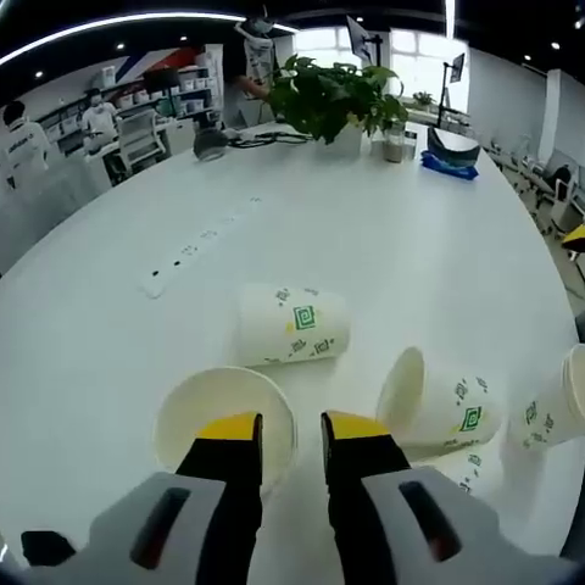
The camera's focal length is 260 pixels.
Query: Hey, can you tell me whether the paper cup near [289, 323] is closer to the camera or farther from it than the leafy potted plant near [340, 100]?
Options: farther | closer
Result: closer
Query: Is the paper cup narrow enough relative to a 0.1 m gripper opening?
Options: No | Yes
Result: Yes
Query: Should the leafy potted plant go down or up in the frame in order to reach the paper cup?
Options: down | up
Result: down
